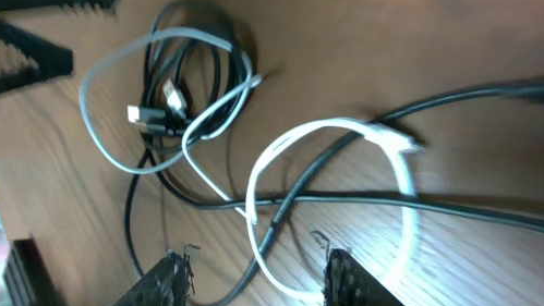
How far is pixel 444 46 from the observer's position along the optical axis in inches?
6.30

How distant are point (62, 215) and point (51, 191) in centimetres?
4.4

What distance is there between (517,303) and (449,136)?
68 millimetres

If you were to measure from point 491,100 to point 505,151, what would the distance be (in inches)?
0.84

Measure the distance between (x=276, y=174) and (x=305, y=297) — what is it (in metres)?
0.069

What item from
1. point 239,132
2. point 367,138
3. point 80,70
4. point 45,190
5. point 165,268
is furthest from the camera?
point 45,190

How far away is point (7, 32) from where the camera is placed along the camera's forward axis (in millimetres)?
185

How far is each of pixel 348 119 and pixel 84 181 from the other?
0.295m

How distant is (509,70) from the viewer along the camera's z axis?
0.145m

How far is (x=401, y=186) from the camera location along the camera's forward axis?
0.164m

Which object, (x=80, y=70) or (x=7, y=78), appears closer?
(x=7, y=78)

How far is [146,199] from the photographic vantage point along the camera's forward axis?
285mm

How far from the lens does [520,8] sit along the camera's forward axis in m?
0.145

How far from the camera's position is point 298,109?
203 mm

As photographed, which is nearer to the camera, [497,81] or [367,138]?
[497,81]

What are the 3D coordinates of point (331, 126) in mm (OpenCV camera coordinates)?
(31, -14, 190)

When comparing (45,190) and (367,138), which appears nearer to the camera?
(367,138)

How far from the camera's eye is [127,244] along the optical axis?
0.299 meters

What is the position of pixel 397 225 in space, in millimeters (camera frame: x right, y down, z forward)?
(57, 34, 166)

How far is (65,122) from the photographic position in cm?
39.3

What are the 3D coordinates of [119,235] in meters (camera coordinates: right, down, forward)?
(-0.137, 0.074, 0.307)

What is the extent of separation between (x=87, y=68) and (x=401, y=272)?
359 millimetres

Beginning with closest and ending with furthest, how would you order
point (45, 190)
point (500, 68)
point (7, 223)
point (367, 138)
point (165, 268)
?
point (165, 268)
point (500, 68)
point (367, 138)
point (45, 190)
point (7, 223)
